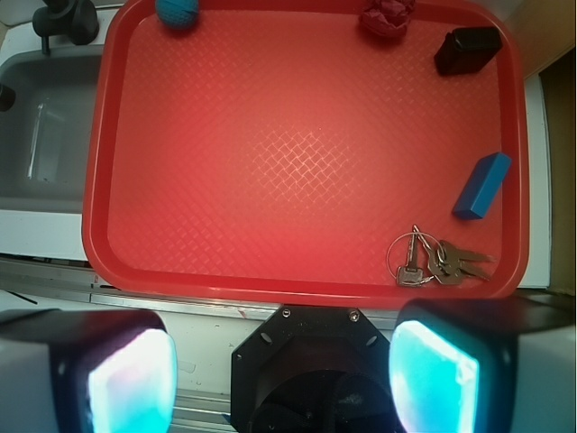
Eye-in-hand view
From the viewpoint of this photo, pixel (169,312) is 282 millimetres away.
